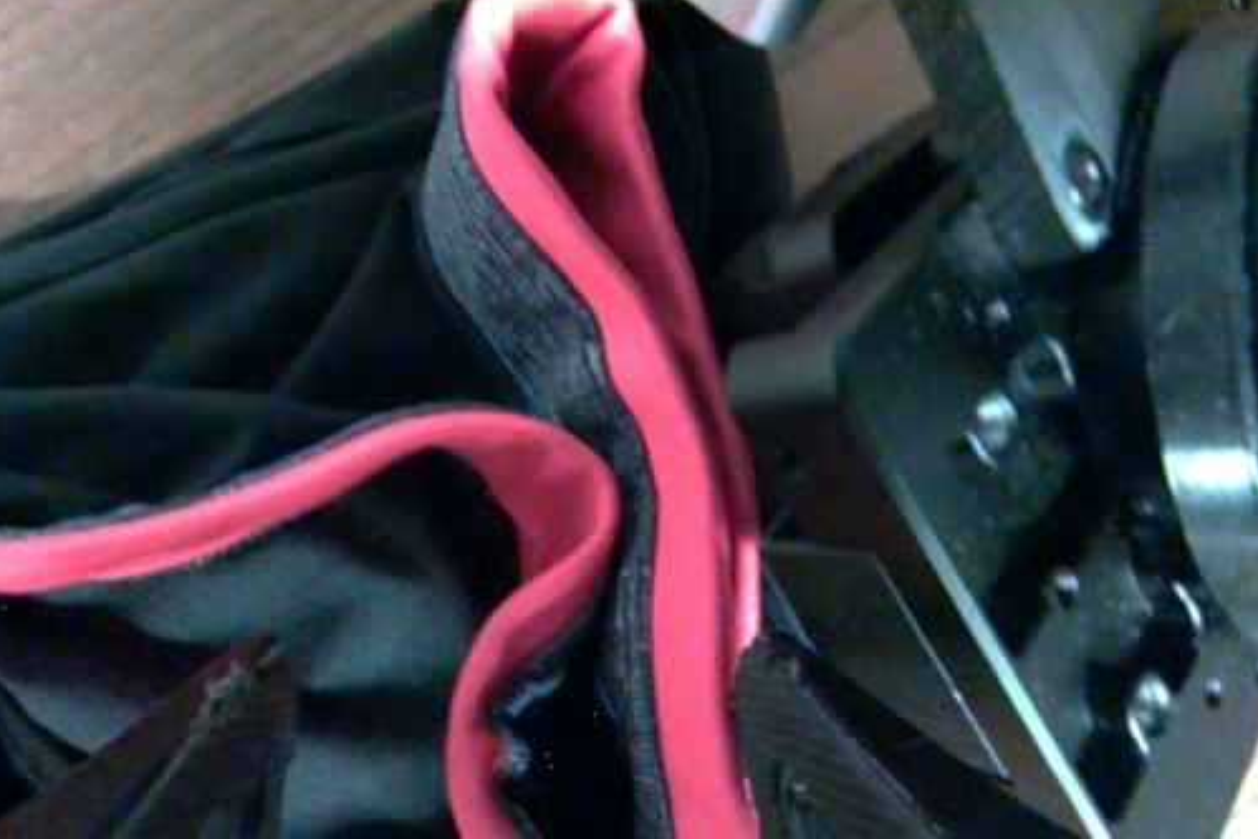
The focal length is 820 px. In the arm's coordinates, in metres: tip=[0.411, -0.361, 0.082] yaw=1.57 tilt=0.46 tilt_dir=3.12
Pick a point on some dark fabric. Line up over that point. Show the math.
Dark fabric: pixel (61, 382)
Where the gripper would land: (508, 554)
Gap right in the image ≈ -0.096 m
Gap up in the image ≈ 0.034 m
Image right, in the arm's axes = (cos(yaw), sin(yaw)) = (cos(1.57), sin(1.57)) = (0.001, 1.000)
Image up, in the arm's axes = (-sin(yaw), cos(yaw)) = (-1.000, 0.001)
Move = gap right · image right + gap up · image up = -0.096 · (0.001, 1.000) + 0.034 · (-1.000, 0.001) = (-0.034, -0.096) m
Goal = tip + move = (0.411, -0.361) + (-0.034, -0.096) = (0.377, -0.457) m
Distance to move = √((-0.034)² + (-0.096)²) = 0.102 m
Lined up to begin with (within 0.02 m)? 0.102 ≥ 0.02, so no
